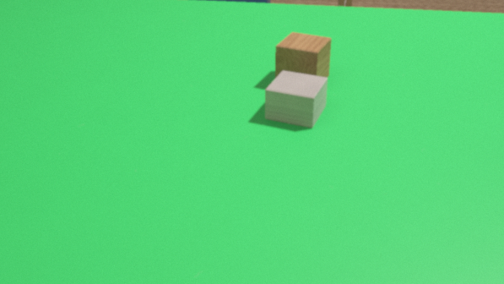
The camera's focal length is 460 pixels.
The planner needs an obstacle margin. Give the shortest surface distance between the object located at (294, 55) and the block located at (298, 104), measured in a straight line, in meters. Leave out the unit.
0.025
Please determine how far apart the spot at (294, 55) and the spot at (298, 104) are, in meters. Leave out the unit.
0.079
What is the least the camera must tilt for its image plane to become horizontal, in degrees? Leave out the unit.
57
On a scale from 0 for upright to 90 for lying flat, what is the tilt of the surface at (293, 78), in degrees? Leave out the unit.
90
